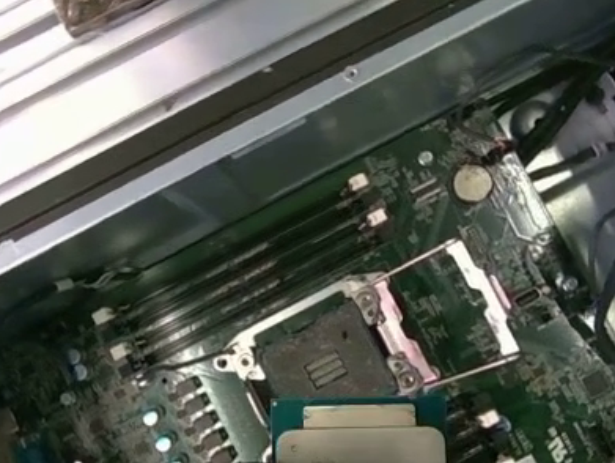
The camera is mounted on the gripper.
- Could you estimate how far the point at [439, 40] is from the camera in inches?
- 7.4 inches
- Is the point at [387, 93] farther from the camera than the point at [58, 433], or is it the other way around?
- The point at [58, 433]
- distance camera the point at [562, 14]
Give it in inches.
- 10.1 inches
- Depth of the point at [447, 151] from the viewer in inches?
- 13.2 inches
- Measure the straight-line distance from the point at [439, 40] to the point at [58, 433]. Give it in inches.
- 10.8 inches
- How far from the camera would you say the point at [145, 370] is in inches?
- 12.8 inches
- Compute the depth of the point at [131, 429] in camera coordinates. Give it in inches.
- 12.9 inches
